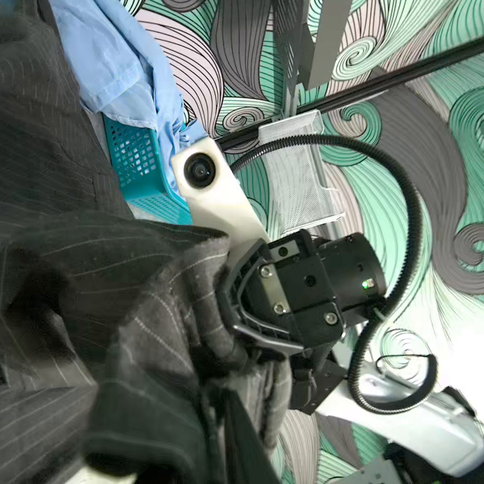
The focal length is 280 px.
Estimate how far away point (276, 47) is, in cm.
56.4
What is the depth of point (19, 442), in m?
0.22
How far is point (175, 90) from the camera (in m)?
0.52
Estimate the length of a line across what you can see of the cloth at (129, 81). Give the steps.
Actual span ~ 15.3 cm
Edge pixels: (85, 105), (168, 61)
Apparent span = sqrt((168 - 85)**2 + (105 - 61)**2) = 94 px
